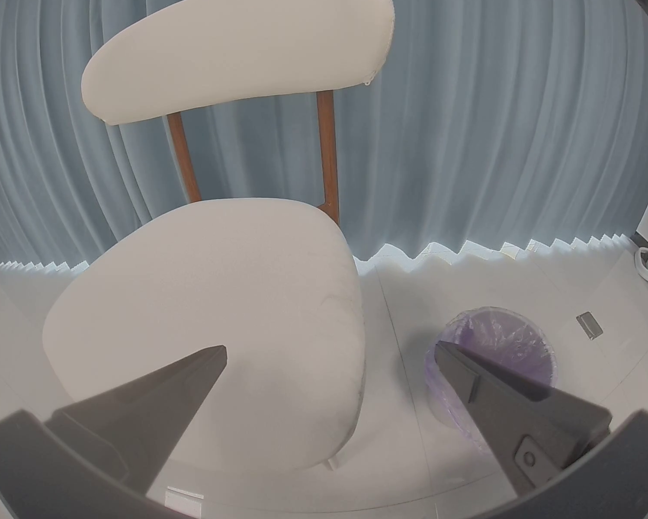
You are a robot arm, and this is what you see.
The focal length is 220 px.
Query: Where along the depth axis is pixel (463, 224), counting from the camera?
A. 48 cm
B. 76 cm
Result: B
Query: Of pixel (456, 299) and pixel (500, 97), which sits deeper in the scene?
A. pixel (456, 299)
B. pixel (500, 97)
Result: A
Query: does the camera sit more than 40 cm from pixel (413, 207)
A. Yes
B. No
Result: A
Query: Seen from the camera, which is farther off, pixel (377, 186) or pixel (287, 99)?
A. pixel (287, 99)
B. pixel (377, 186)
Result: B
